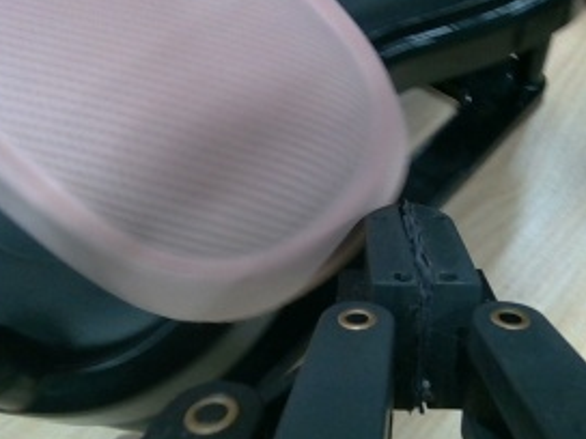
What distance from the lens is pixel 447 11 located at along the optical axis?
158 millimetres

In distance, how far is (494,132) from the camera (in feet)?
0.795

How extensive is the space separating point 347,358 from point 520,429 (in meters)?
0.024

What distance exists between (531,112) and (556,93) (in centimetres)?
2.3

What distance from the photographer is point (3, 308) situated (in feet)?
0.406

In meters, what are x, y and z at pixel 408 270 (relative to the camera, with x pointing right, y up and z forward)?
(0.021, -0.009, 0.084)

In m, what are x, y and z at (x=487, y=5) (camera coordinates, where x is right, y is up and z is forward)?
(0.069, 0.076, 0.157)

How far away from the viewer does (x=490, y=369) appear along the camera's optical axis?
6.2 centimetres

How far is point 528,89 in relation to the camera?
249 millimetres

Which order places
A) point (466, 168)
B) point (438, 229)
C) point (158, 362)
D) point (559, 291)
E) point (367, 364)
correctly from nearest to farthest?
point (367, 364)
point (438, 229)
point (158, 362)
point (559, 291)
point (466, 168)

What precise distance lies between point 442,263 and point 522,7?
120 millimetres

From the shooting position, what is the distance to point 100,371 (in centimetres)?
12.1

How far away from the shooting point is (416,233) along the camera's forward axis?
3.89 inches

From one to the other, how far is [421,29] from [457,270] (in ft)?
0.338

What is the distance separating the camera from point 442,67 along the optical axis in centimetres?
15.9

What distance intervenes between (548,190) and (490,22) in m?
0.113

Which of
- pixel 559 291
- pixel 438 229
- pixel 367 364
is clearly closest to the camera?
pixel 367 364

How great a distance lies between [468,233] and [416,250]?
0.499ft

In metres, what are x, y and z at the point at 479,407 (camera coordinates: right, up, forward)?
(0.029, -0.030, 0.070)

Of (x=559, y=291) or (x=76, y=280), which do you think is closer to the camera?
(x=76, y=280)

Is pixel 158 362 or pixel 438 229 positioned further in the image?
pixel 158 362

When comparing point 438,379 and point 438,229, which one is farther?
point 438,229

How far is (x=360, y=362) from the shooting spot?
6.3 cm
